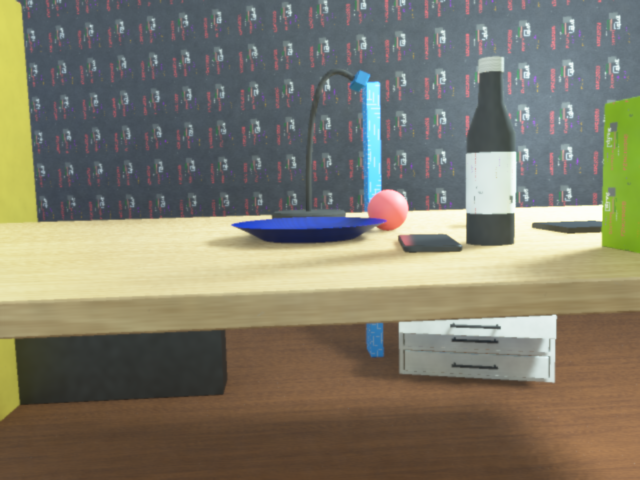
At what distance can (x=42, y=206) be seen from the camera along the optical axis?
189.75 inches

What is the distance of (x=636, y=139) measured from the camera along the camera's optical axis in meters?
0.624

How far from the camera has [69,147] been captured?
4.699 meters

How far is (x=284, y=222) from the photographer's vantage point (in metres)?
0.963

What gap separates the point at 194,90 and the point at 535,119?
8.000 ft

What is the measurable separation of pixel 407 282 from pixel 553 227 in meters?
0.485

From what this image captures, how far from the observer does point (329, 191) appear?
4217 millimetres

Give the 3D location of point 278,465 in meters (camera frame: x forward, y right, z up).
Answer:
(1.505, -0.107, -0.580)

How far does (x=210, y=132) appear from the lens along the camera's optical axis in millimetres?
4391

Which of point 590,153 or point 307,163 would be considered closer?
point 307,163

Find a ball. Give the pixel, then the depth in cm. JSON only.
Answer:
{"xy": [388, 209], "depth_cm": 93.0}

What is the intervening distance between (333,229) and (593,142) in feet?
11.528

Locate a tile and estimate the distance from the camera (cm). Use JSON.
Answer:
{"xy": [570, 226], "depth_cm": 85.8}

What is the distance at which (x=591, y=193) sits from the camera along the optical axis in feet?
12.449

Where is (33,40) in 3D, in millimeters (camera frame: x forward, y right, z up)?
(4674, -2288, 1594)

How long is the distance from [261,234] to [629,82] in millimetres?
3644

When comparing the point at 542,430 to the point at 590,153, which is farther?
the point at 590,153

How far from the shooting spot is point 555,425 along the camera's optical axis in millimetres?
1701

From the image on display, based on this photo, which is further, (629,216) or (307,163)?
(307,163)
